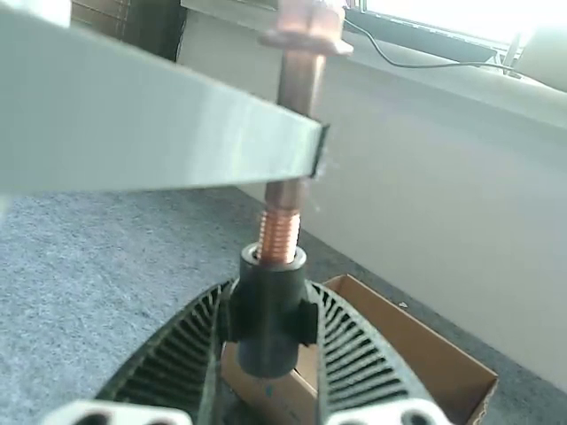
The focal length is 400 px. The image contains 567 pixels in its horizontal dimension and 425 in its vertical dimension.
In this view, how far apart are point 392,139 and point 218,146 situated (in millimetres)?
454

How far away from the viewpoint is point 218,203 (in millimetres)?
588

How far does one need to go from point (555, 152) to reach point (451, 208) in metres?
0.114

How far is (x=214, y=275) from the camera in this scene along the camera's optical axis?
0.413 meters

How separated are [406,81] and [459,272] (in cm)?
23.1

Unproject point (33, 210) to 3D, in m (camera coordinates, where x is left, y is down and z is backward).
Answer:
(0.274, -0.002, -0.421)

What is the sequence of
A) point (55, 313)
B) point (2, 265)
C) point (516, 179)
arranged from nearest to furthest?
point (55, 313) < point (2, 265) < point (516, 179)

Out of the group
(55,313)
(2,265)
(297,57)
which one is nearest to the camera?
(297,57)

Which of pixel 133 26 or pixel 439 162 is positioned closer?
pixel 439 162

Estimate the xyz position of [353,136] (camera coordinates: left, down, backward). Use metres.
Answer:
(-0.078, -0.100, -0.525)

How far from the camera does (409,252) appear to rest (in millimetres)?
495

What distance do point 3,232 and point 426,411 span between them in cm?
42.1

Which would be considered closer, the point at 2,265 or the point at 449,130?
the point at 2,265

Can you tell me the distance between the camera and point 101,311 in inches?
12.60

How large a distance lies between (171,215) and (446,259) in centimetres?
34.0

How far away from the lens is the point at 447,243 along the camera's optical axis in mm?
464

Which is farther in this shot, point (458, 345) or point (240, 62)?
point (240, 62)

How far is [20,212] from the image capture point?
0.409m

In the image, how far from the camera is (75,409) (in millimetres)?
68

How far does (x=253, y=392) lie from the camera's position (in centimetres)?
27.0

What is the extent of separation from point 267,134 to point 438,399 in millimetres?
332

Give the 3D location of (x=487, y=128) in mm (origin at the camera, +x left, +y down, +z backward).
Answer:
(-203, -88, -422)

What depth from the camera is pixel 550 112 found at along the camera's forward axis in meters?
0.362
